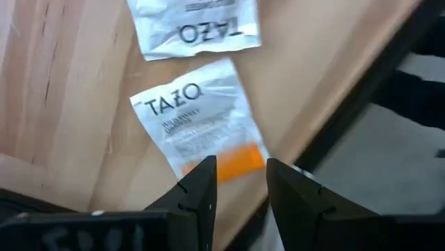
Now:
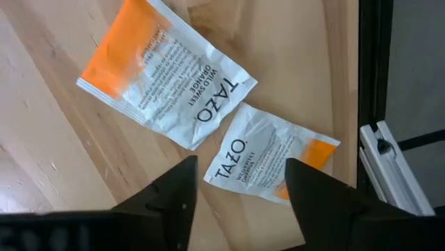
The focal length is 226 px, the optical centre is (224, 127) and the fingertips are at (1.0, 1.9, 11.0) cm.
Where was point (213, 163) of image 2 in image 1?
[154, 90]
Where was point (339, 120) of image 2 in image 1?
[283, 145]
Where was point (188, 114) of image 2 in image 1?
[176, 17]
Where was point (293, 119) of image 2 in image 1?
[254, 111]
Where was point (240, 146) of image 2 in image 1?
[194, 93]
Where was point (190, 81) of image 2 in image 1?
out of view
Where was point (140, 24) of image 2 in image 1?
out of view
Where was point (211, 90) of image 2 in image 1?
[215, 14]
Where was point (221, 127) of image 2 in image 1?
[192, 60]
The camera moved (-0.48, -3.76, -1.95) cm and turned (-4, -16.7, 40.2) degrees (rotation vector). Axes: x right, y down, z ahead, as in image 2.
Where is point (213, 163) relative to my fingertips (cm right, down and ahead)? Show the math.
Same point in image 1: (154, 90)
Lens distortion: small
Corrected for the turn = (154, 90) rotated by (4, 16.7, -40.2) degrees = (205, 107)
Shift in y = 107 − 163 = -56 px
Pixels from centre = 107 − 127 = -20 px
Depth = (focal length × move down − pixels from centre × move ahead) / shift = (226 × (-3.76) − (-20) × (-1.95)) / (-56) = (-849.76 − 39) / (-56) = -888.76 / (-56) = 15.9 cm
Right of the camera = (x − centre x) × depth / focal length = (213 − 224) × 15.9 / 226 = -0.8 cm
Down from the camera = (y − centre y) × depth / focal length = (163 − 127) × 15.9 / 226 = 2.5 cm
Offset = (right, down, depth) − fingertips = (-0.8, 2.5, 15.9) − (1.0, 1.9, 11.0) = (-1.8, 0.6, 4.9) cm
Would the fingertips close on that exact spot? no
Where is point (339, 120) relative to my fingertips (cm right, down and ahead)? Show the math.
Same point in image 1: (283, 145)
Lens distortion: small
Corrected for the turn = (283, 145) rotated by (4, 16.7, -40.2) degrees = (348, 59)
Shift in y = 59 − 120 = -61 px
Pixels from centre = 59 − 127 = -68 px
Depth = (focal length × move down − pixels from centre × move ahead) / shift = (226 × (-3.76) − (-68) × (-1.95)) / (-61) = (-849.76 − 132.6) / (-61) = -982.36 / (-61) = 16.1 cm
Right of the camera = (x − centre x) × depth / focal length = (339 − 224) × 16.1 / 226 = 8.2 cm
Down from the camera = (y − centre y) × depth / focal length = (120 − 127) × 16.1 / 226 = -0.5 cm
Offset = (right, down, depth) − fingertips = (8.2, -0.5, 16.1) − (1.0, 1.9, 11.0) = (7.2, -2.4, 5.1) cm
Would the fingertips close on that exact spot? no
